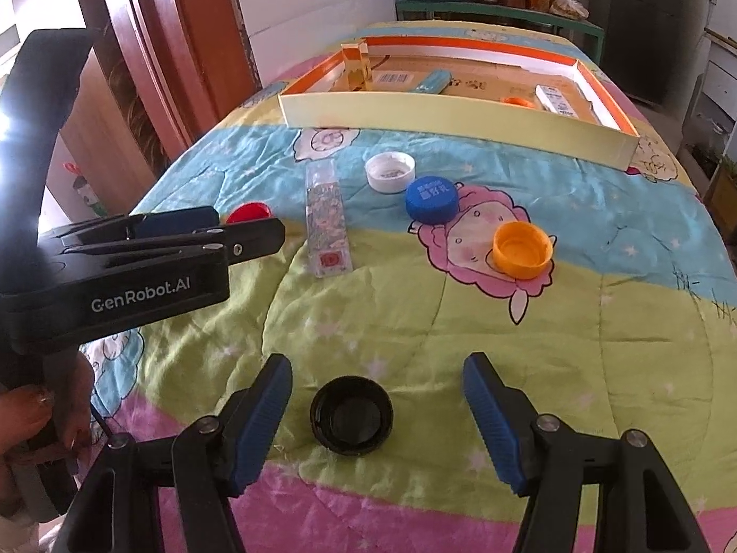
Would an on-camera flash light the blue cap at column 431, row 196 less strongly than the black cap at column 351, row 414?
yes
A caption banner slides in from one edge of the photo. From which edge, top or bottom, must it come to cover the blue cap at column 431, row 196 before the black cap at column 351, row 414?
top
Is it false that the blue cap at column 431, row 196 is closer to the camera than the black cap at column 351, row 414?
yes
